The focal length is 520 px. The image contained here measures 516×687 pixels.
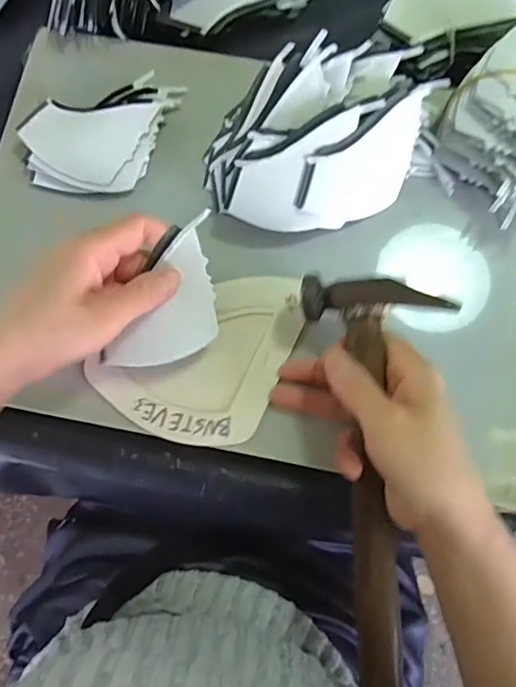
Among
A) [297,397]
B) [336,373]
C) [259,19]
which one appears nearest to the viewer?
[336,373]

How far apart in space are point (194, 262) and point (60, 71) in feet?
0.667

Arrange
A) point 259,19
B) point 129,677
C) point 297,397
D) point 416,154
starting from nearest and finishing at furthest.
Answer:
point 129,677, point 297,397, point 416,154, point 259,19

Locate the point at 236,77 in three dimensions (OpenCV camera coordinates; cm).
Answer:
(-1.6, -19.8, 38.9)

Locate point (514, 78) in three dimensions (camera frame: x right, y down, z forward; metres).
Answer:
(0.158, -0.164, 0.323)

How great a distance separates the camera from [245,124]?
1.157 ft

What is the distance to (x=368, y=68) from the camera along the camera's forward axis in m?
0.338

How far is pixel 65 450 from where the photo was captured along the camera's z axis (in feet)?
1.160

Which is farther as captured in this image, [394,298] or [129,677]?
[394,298]

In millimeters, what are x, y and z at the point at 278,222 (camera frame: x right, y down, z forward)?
(13, -80, 346)

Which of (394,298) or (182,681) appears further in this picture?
(394,298)

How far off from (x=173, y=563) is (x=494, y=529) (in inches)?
9.62

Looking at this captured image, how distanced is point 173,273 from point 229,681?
0.217 meters

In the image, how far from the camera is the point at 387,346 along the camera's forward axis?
1.005 feet

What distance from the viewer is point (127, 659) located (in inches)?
8.81

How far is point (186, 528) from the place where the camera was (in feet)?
1.432

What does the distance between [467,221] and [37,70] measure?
1.114ft

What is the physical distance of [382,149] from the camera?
0.345 meters

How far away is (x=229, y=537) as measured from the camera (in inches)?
17.57

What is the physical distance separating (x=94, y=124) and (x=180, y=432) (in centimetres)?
22.0

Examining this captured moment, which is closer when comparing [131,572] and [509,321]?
[509,321]

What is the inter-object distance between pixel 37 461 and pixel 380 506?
225mm

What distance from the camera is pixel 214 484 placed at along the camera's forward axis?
346mm
